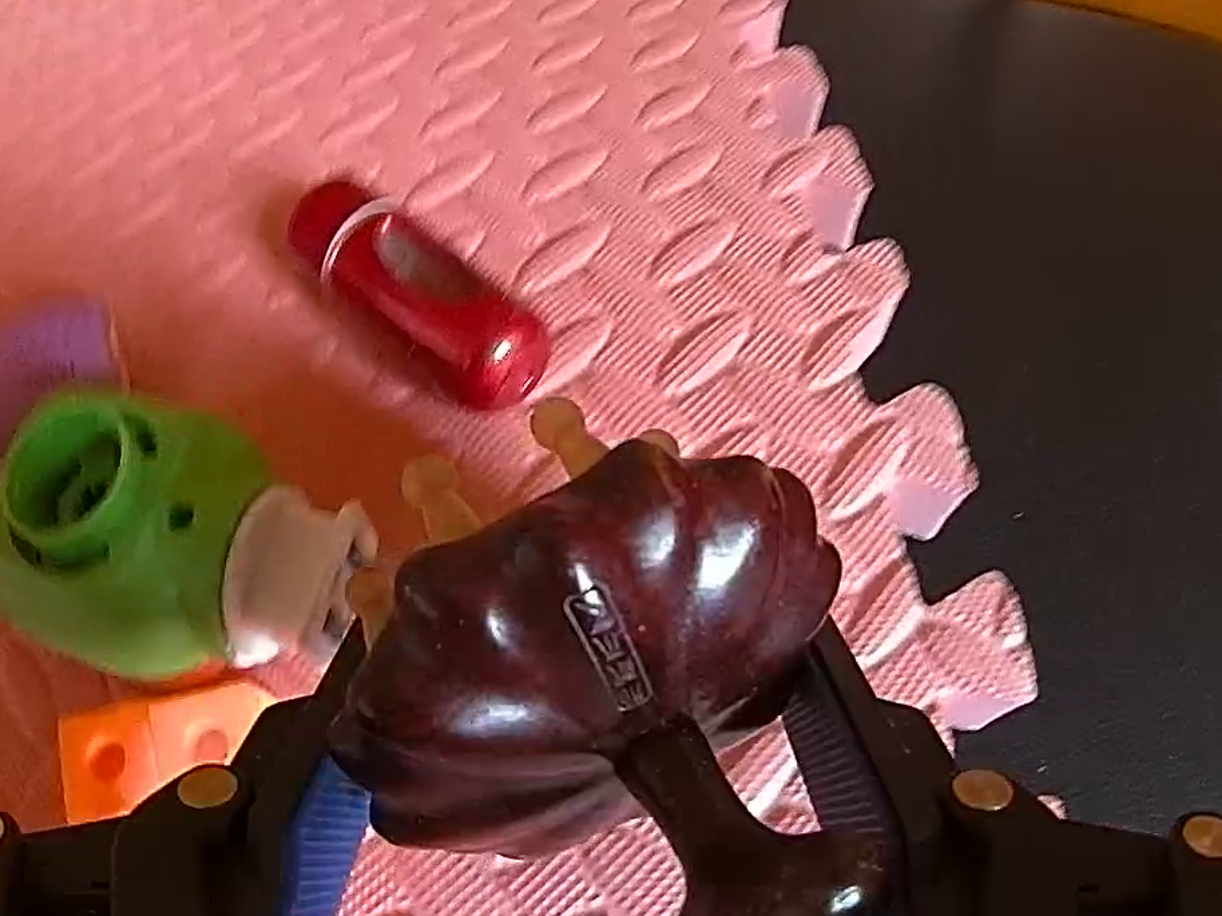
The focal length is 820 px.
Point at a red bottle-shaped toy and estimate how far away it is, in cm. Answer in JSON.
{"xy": [417, 294], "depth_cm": 16.2}
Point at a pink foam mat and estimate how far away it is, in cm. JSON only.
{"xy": [475, 91], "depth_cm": 23.9}
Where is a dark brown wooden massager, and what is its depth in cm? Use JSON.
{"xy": [610, 653], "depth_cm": 8.2}
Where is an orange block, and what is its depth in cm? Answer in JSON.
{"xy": [142, 740], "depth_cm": 11.2}
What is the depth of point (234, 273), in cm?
20.0
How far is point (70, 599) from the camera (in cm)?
11.2
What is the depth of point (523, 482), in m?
0.164
